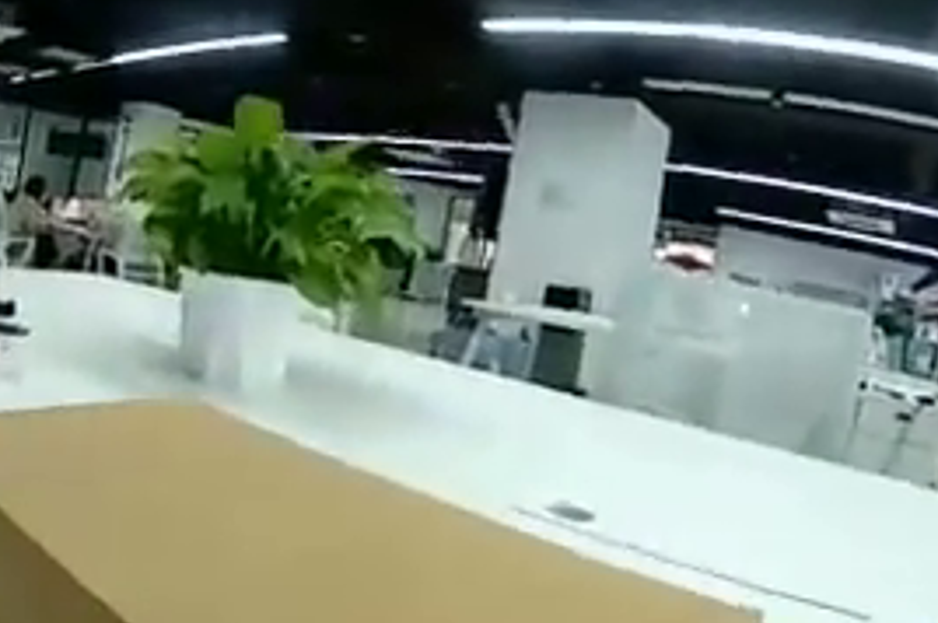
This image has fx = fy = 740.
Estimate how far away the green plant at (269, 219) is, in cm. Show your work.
Physical span ≈ 17.2 cm
Opposite edges: (259, 279), (286, 131)
Apparent span = √((286 − 259)² + (279 − 131)²) = 150 px
Depth = focal length × physical span / apparent span = 740 × 17.2 / 150 = 84.9 cm
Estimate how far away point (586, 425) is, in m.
0.97
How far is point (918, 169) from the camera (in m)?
4.47
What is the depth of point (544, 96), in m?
5.13
